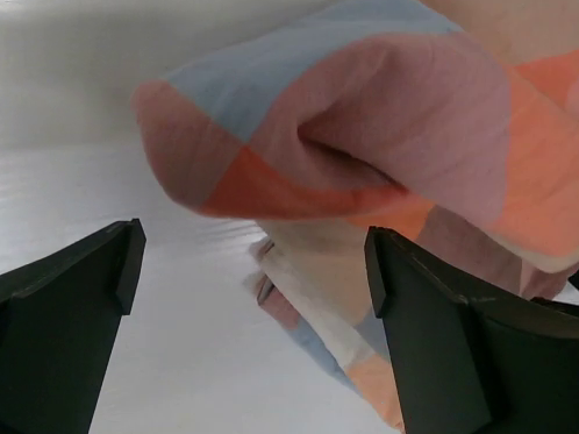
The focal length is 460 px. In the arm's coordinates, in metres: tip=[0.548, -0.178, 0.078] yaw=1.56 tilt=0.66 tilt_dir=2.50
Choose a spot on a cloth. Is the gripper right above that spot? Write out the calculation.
Cloth: at (457, 111)
Going straight down, the gripper lands at: (209, 187)
Offset right in the picture ~ 0.070 m
Offset up in the picture ~ 0.038 m
Picture right, in the arm's axes = (cos(yaw), sin(yaw)) = (cos(1.56), sin(1.56)) = (0.011, 1.000)
Picture up, in the arm's axes = (-sin(yaw), cos(yaw)) = (-1.000, 0.011)
Move = offset right * picture right + offset up * picture up = 0.070 * (0.011, 1.000) + 0.038 * (-1.000, 0.011) = (-0.037, 0.070) m
New position = tip + move = (0.548, -0.178) + (-0.037, 0.070) = (0.511, -0.108) m
Distance to move = sqrt((-0.037)**2 + 0.070**2) = 0.079 m
Lined up (within 0.02 m)? 0.079 >= 0.02, so no
